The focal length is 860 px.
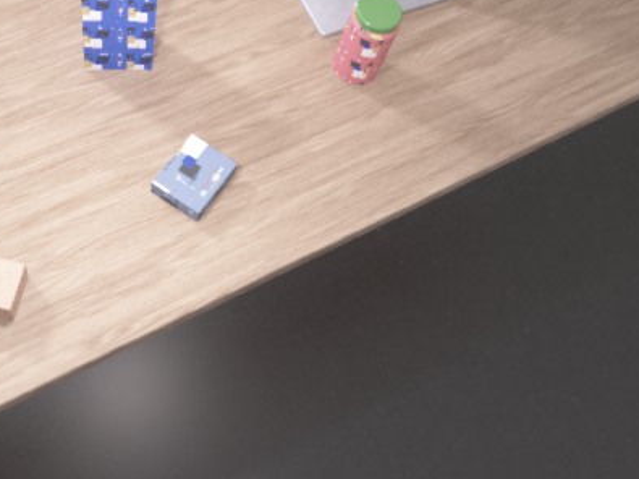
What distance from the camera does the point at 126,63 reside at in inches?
46.97

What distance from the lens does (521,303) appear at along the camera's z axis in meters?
2.019

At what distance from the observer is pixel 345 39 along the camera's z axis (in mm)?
1214

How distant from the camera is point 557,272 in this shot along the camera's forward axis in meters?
2.072

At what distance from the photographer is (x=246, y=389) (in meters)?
1.795

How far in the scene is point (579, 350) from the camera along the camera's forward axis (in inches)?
78.87

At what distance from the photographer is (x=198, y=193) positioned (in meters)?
1.123

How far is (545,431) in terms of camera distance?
1.907m

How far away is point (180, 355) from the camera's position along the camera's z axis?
179.2cm
